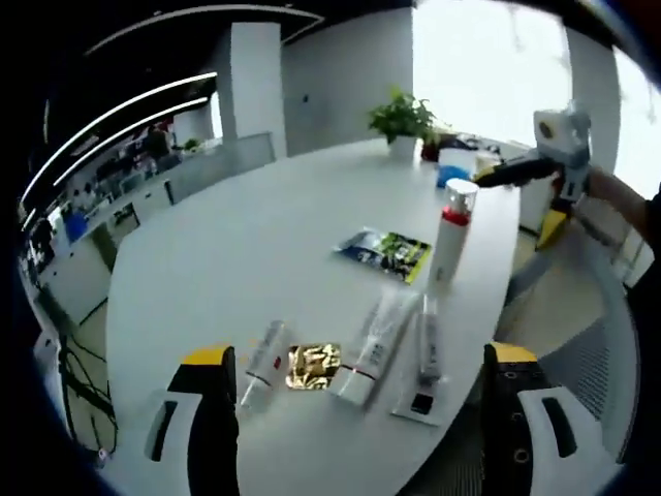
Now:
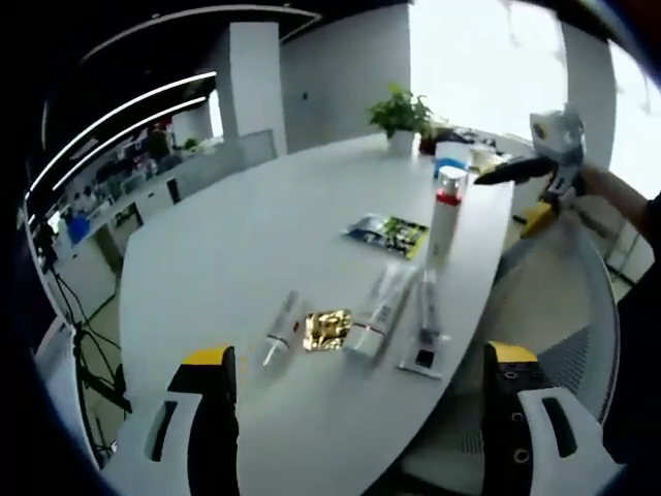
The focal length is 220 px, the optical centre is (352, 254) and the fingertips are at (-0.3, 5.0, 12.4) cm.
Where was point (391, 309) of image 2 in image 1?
[385, 347]
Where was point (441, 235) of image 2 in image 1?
[446, 257]
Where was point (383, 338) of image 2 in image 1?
[374, 382]
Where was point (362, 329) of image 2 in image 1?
[349, 371]
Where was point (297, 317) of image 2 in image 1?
[279, 351]
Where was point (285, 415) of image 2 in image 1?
[267, 455]
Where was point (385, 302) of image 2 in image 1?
[378, 340]
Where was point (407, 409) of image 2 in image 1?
[399, 458]
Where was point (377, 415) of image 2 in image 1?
[365, 464]
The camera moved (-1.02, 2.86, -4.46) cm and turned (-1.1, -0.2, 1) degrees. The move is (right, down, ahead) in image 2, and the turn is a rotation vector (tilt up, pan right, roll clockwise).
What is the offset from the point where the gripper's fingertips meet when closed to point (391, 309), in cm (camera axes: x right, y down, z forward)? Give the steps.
Match in image 1: (385, 347)
Lens distortion: too large to triangulate
Depth by eye ≈ 27.5 cm
Right of the camera ≈ 5.2 cm
Down from the camera ≈ 7.1 cm
Offset = (right, down, depth) - fingertips = (5.2, 7.1, 27.5) - (-0.3, 5.0, 12.4) = (5.5, 2.1, 15.1) cm
Would the fingertips close on that exact spot? no
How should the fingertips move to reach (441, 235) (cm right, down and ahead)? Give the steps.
Match in image 1: (446, 257)
Lens distortion: too large to triangulate
Depth by eye ≈ 33.4 cm
Right of the camera ≈ 14.5 cm
Down from the camera ≈ -3.2 cm
Offset = (right, down, depth) - fingertips = (14.5, -3.2, 33.4) - (-0.3, 5.0, 12.4) = (14.8, -8.2, 21.0) cm
Would the fingertips close on that exact spot? no
